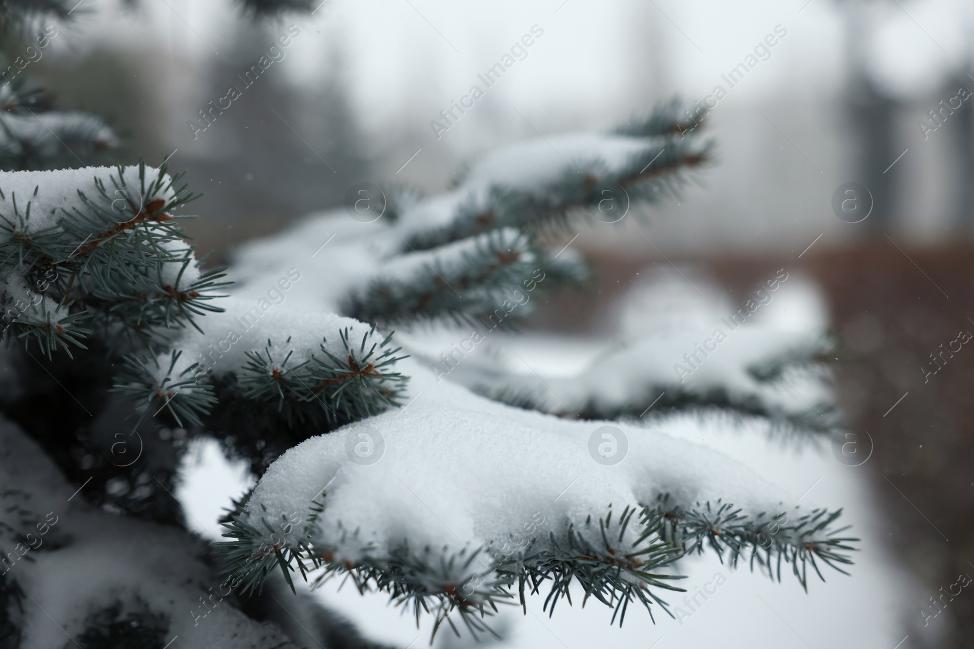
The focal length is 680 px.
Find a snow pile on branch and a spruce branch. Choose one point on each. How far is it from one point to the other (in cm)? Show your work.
Snow pile on branch: pixel (511, 507), depth ≈ 31.7 cm
Spruce branch: pixel (542, 561), depth ≈ 31.4 cm
Difference in the image plane ≈ 2.8 cm
Depth difference = 31.7 - 31.4 = 0.3 cm
Total distance = √(difference in the image plane² + depth difference²) = √(2.8² + 0.3²) = 2.8 cm
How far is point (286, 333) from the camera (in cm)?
38.3
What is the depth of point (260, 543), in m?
0.300
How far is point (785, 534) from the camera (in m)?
0.367
